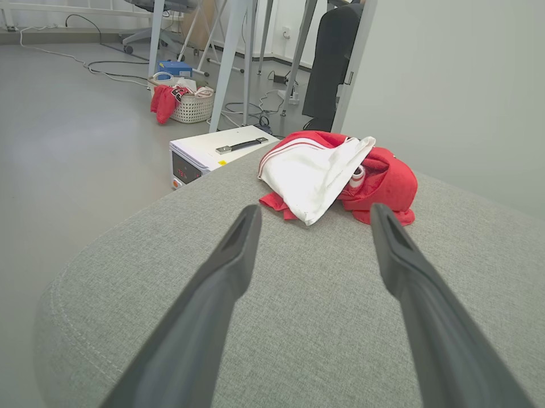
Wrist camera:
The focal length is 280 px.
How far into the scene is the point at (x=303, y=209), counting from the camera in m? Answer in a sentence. From the lens, the point at (x=303, y=209) is about 0.301 m away.
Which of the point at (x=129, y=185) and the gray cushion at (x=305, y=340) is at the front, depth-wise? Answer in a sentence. Looking at the point at (x=129, y=185) and the gray cushion at (x=305, y=340), the camera sits closer to the gray cushion at (x=305, y=340).
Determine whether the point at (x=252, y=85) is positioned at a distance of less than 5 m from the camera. Yes
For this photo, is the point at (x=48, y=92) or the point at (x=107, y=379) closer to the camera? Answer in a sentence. Between the point at (x=107, y=379) and the point at (x=48, y=92), the nearer to the camera turns out to be the point at (x=107, y=379).
